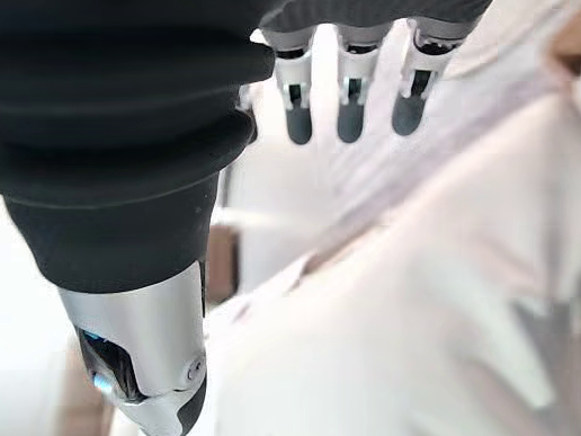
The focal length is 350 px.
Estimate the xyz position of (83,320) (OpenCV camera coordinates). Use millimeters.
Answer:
(-39, 19, 68)

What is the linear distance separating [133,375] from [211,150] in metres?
0.050

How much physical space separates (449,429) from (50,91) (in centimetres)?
39.2

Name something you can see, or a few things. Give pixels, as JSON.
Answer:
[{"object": "white cloth", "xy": [408, 355]}]

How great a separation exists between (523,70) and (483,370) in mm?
652

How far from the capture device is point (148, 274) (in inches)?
2.55

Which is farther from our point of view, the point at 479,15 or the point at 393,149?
the point at 393,149

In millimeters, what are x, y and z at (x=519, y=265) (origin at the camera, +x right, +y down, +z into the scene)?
(236, 48, 355)

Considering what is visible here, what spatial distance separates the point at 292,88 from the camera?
0.152 metres

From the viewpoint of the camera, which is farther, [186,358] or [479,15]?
[479,15]

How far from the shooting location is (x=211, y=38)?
0.186ft

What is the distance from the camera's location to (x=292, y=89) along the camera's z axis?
0.501 feet

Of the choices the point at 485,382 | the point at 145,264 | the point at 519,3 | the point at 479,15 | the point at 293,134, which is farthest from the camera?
the point at 519,3

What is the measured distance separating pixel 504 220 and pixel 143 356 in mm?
406

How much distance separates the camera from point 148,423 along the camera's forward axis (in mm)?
83

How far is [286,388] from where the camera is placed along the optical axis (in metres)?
0.493

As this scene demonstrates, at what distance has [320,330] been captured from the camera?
45.1 cm

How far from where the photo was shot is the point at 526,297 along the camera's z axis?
0.342 metres
